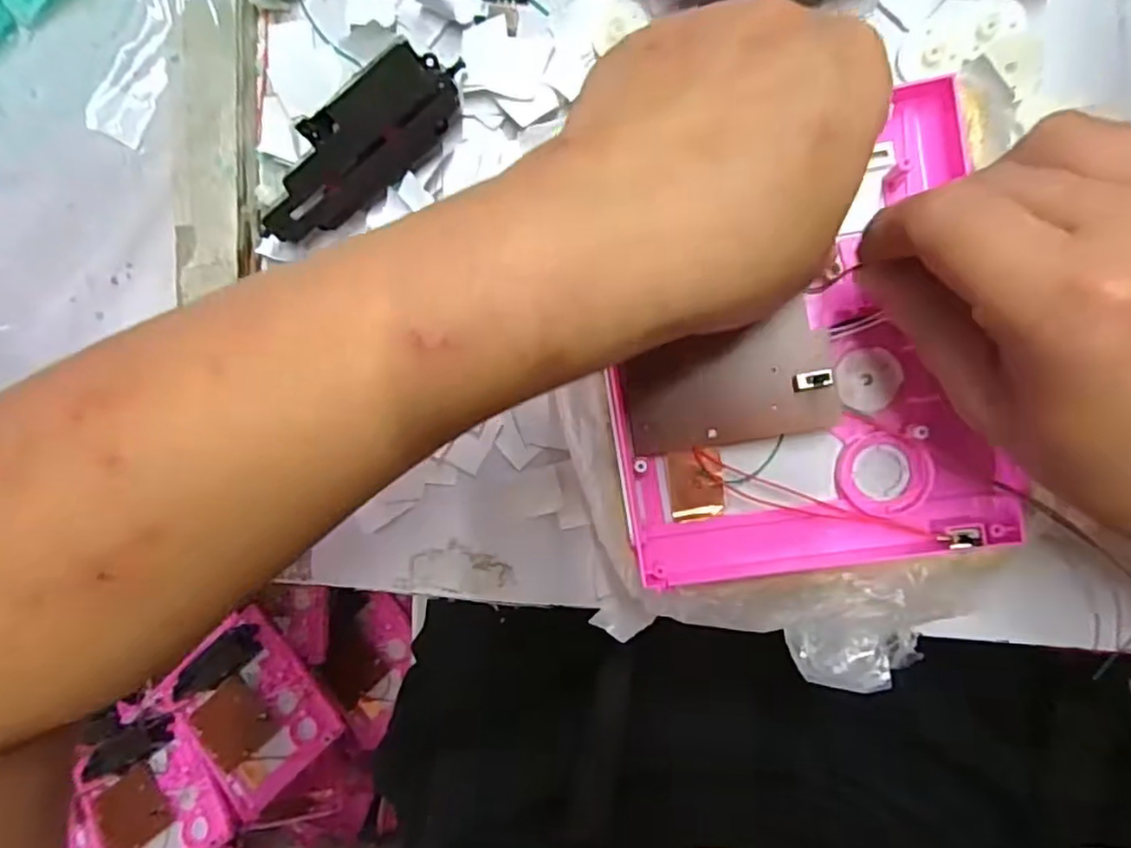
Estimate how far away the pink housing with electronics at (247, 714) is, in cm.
68.2
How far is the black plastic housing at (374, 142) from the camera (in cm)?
27.4
